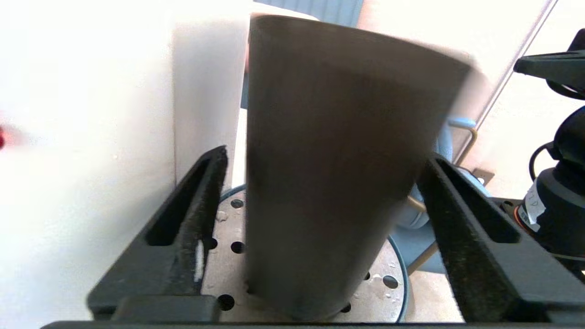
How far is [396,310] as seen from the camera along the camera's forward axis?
0.526 ft

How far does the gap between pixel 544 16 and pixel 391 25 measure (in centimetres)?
44.1

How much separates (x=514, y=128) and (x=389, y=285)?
1.22 metres

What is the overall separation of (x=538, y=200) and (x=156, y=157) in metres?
0.41

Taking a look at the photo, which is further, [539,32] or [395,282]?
[539,32]

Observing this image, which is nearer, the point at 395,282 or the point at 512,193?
the point at 395,282

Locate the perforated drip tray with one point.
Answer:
(388, 292)

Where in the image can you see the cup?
[337,174]

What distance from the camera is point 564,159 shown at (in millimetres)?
335

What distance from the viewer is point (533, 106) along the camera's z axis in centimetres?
104.9

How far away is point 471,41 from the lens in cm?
96.4

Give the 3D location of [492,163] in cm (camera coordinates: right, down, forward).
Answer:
(79.2, -0.9, 118.3)

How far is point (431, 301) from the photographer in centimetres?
114.0

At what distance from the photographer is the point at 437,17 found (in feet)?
3.08

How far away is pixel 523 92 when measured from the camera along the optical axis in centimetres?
103.1

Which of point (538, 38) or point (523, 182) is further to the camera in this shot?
point (523, 182)

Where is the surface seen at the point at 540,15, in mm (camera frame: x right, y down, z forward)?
(746, -455, 899)

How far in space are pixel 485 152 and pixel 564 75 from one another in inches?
41.13

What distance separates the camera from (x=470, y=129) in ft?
3.65
